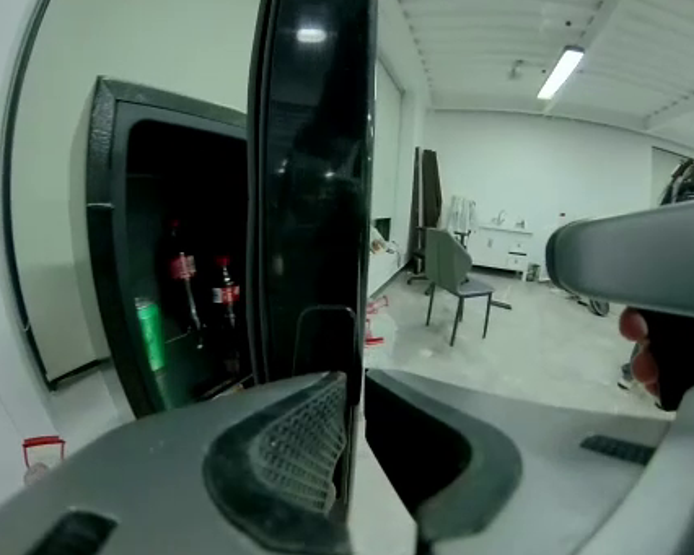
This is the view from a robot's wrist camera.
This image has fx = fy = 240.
the spot at pixel <491, 293>-to-spot at pixel <543, 132> depth gap: 1.32m.
range to the spot at pixel <492, 254>: 3.69m.
depth of the spot at pixel <473, 318>: 2.32m.
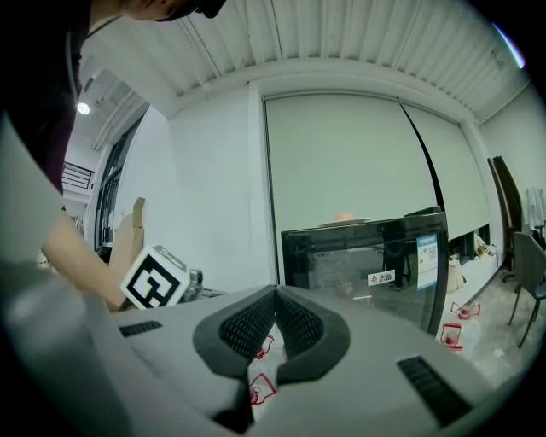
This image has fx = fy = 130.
the spot at pixel <209, 270>-to-spot at pixel <207, 125> depth gap: 0.19m.
range to the spot at pixel <177, 183>: 1.07m.
depth of the spot at pixel <189, 260>: 0.95m.
